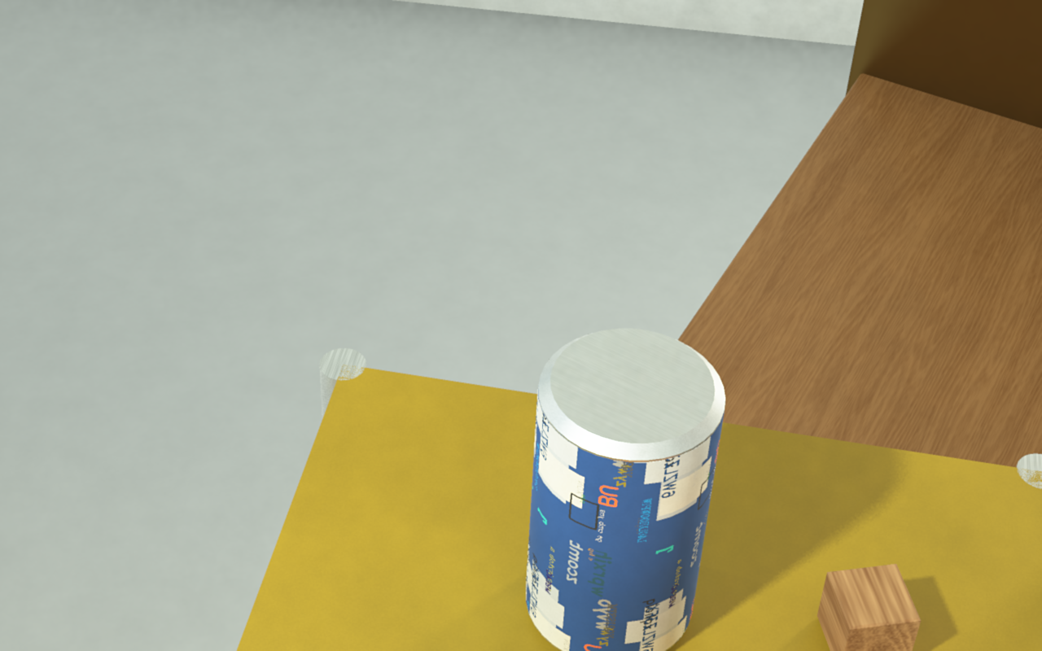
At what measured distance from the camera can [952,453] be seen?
1319 millimetres

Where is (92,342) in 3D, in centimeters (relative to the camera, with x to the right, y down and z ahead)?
(-64.3, 2.6, 272.0)

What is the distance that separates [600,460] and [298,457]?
6.494ft

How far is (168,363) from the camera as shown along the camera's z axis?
269.4 cm

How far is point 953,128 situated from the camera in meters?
1.62

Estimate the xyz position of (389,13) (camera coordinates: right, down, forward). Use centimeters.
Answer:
(-24.8, -58.8, 341.5)

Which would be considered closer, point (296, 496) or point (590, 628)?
point (590, 628)

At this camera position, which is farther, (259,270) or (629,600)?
(259,270)

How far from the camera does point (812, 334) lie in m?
1.41

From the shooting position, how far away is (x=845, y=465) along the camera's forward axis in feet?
2.56

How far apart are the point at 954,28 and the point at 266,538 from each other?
4.081 ft

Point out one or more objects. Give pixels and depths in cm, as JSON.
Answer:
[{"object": "can", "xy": [620, 490], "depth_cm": 62.5}]

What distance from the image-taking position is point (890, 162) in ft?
5.17

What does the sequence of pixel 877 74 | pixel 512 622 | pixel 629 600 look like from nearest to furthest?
pixel 629 600
pixel 512 622
pixel 877 74

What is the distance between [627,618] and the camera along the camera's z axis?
673mm

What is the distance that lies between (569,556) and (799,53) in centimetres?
281.6

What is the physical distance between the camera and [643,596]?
665 mm

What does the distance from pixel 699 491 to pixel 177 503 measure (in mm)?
1933
